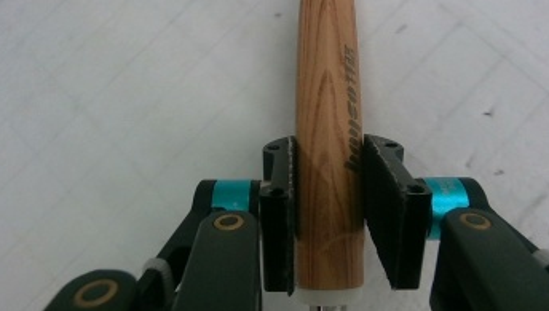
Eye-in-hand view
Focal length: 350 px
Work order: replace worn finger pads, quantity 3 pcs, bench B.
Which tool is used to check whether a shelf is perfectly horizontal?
A spirit level

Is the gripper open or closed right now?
It is closed around an object.

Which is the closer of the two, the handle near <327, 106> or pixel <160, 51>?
The handle near <327, 106> is in front.

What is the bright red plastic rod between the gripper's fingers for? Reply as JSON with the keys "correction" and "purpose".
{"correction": "The rod is not bright red plastic; it is brown with a wood grain.", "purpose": "It looks like a handle, but the photo doesn't show what it belongs to."}

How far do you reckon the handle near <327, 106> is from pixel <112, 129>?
Somewhere around 8.5 centimetres.

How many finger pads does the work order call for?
The work order calls for 3 finger pads.

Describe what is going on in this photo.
A black two-fingered gripper with shiny blue-green parts is holding a wooden, rod-like object with brown grain and dark lettering on it. Beneath it is a pale surface with faint lines and a few dark marks.

